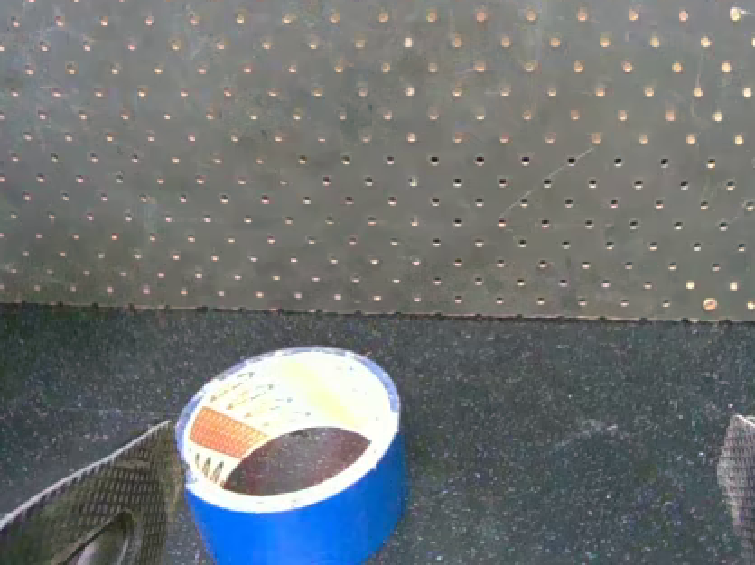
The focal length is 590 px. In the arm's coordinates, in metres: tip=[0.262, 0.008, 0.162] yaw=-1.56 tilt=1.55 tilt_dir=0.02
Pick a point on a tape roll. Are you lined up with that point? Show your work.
Tape roll: at (297, 455)
Where the gripper would land if it went straight down: below the picture
Offset right in the picture ≈ -0.082 m
Offset up in the picture ≈ 0.126 m
Picture right, in the arm's axes = (cos(yaw), sin(yaw)) = (cos(-1.56), sin(-1.56)) = (0.011, -1.000)
Picture up, in the arm's axes = (-sin(yaw), cos(yaw)) = (1.000, 0.011)
Move = offset right · picture right + offset up · picture up = -0.082 · (0.011, -1.000) + 0.126 · (1.000, 0.011) = (0.125, 0.083) m
Goal = tip + move = (0.262, 0.008) + (0.125, 0.083) = (0.387, 0.091) m
Distance to move = √(0.125² + 0.083²) = 0.150 m
Lined up (within 0.02 m)? 0.150 ≥ 0.02, so no
